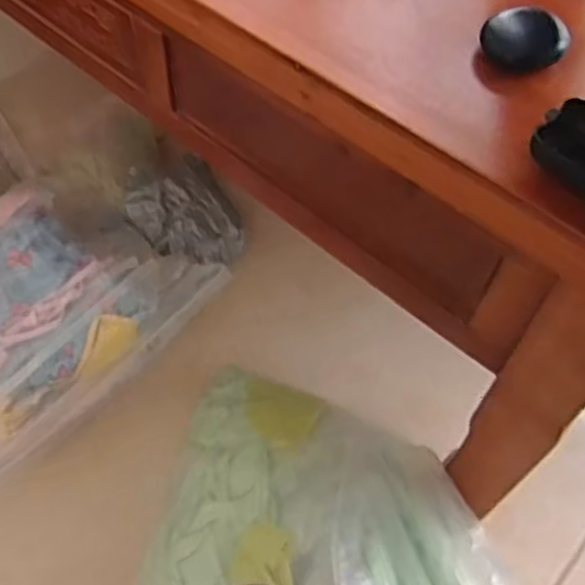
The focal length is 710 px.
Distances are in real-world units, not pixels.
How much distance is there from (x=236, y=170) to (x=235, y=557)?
14.34 inches

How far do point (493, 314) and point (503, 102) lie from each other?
0.159 metres

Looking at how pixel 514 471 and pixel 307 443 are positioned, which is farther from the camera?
pixel 307 443

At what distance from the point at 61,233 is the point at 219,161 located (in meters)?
0.255

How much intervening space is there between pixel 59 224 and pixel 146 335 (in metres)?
0.177

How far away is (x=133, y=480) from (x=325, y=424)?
0.776 feet

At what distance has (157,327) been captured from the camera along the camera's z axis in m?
0.838

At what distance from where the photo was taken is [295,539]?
681 millimetres

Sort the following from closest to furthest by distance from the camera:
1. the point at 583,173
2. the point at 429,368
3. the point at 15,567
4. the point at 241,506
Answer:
the point at 583,173 → the point at 241,506 → the point at 15,567 → the point at 429,368

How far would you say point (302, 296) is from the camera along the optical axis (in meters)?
0.983

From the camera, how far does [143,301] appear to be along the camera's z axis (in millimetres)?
811

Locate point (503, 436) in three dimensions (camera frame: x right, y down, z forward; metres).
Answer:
(0.176, 0.119, 0.636)

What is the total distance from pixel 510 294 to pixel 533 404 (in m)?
0.105

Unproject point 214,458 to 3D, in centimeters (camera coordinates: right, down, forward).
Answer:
(-8.4, 17.4, 77.3)

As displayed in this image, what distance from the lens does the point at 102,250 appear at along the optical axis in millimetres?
846

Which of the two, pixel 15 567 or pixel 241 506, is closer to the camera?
pixel 241 506

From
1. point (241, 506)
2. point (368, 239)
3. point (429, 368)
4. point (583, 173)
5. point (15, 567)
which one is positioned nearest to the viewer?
point (583, 173)

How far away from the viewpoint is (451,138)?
44.4cm

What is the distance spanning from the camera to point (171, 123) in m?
0.701

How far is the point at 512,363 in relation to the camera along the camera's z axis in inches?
22.16

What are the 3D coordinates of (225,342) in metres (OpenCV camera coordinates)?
(-0.093, 0.067, 0.980)

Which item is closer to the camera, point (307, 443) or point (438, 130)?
point (438, 130)

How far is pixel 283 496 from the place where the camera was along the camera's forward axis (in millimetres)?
729
